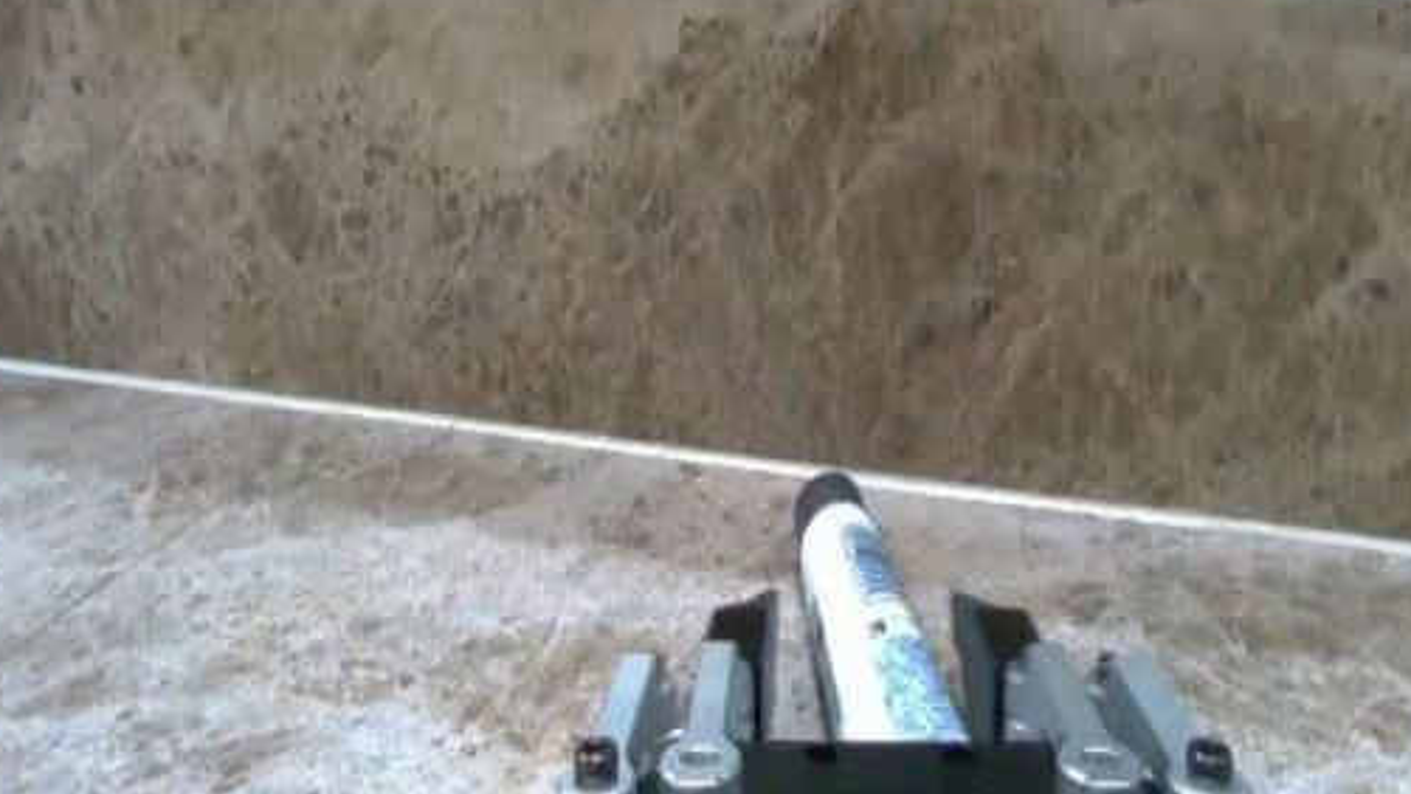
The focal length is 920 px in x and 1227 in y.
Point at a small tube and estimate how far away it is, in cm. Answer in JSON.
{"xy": [860, 620], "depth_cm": 20.6}
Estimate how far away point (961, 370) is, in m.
0.283
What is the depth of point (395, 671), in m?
0.227
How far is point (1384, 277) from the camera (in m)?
0.254
